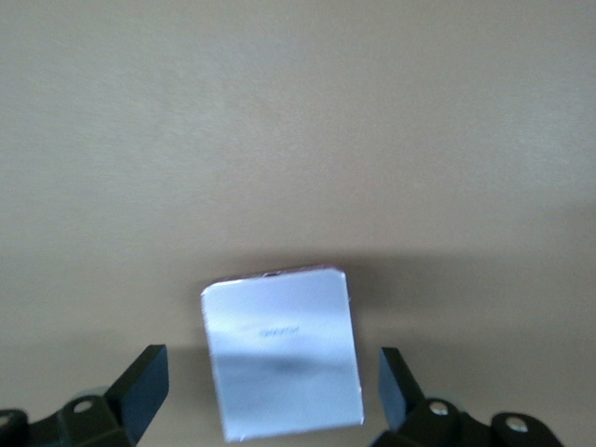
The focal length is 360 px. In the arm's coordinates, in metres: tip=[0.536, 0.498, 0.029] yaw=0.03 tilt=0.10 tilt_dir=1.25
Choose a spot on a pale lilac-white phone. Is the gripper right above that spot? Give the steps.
Pale lilac-white phone: at (282, 352)
Where the gripper would land: (277, 344)
Offset right in the image ≈ 0.003 m
Offset up in the image ≈ -0.005 m
Image right, in the arm's axes = (cos(yaw), sin(yaw)) = (cos(0.03), sin(0.03)) = (1.000, 0.030)
Image up, in the arm's axes = (-sin(yaw), cos(yaw)) = (-0.030, 1.000)
Move = offset right × image right + offset up × image up = 0.003 × (1.000, 0.030) + (-0.005) × (-0.030, 1.000) = (0.003, -0.005) m
Target = tip + move = (0.536, 0.498) + (0.003, -0.005) = (0.539, 0.493) m
Distance to move = √(0.003² + (-0.005)²) = 0.006 m
Lined up (within 0.02 m)? 0.006 < 0.02, so yes
